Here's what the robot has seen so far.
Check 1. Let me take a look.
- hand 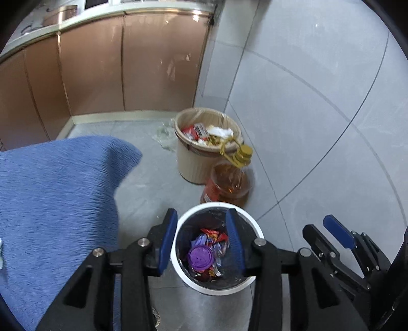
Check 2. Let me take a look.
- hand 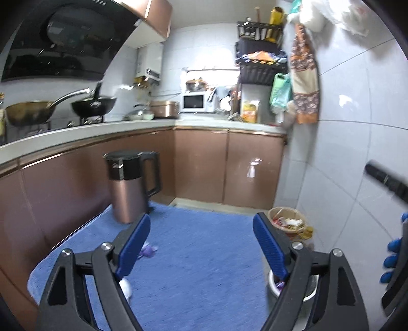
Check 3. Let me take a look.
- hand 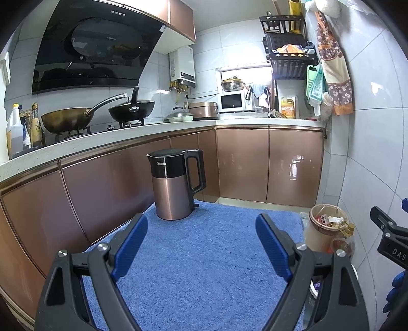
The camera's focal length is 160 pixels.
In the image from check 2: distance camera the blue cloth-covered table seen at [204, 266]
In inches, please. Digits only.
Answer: 13.5
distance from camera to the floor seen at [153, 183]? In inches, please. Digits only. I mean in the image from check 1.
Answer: 28.3
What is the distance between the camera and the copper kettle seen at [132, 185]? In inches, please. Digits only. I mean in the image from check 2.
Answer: 18.9
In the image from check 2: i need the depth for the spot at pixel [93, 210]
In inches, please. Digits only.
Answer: 21.1
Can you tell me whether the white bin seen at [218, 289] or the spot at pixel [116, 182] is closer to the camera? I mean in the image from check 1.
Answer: spot at pixel [116, 182]
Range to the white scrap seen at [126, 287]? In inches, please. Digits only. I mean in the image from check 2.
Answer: 9.3
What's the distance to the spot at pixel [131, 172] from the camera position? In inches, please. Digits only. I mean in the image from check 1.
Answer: 28.8
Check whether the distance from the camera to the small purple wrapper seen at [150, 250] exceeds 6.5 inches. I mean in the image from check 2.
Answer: yes
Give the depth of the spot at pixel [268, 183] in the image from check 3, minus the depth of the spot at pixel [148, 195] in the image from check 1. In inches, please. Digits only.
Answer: 21.6
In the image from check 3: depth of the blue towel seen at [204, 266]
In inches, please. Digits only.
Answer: 13.1
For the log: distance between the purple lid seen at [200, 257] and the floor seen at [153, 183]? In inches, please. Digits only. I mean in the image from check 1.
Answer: 16.4
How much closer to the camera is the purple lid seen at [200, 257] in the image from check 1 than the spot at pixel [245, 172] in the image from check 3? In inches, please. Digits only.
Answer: 33.6
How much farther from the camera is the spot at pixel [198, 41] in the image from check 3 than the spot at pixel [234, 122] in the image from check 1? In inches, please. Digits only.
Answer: 35.6
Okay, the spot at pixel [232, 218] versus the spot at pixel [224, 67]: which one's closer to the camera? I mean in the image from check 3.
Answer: spot at pixel [232, 218]
